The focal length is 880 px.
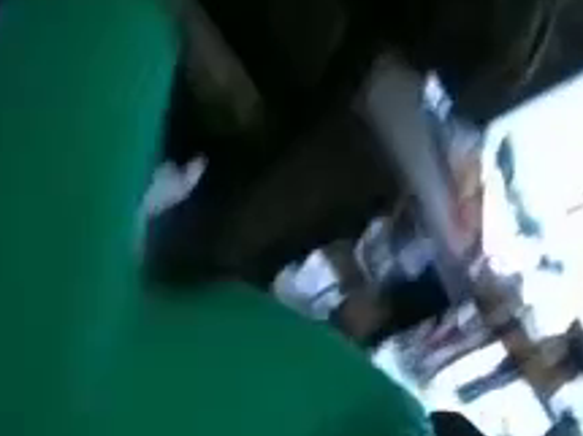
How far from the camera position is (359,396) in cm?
9.5

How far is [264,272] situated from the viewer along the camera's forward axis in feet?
0.710

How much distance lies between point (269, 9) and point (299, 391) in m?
0.134

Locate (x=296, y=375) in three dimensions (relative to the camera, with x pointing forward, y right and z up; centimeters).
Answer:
(9.6, 0.1, -1.8)

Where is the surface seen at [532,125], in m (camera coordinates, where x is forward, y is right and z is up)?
(3.803, 1.053, 0.394)

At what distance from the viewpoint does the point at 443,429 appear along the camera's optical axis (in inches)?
3.77

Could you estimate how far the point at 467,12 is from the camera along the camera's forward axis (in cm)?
22.3

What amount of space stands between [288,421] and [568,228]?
4.066m

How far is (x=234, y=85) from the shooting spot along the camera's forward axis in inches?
8.37

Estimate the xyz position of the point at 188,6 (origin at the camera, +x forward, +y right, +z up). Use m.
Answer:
(0.208, -0.023, 0.048)

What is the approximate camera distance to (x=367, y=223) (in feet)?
0.702

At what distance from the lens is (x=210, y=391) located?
0.095 meters

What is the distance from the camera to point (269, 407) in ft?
0.309

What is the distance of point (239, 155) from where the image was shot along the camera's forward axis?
0.216 metres
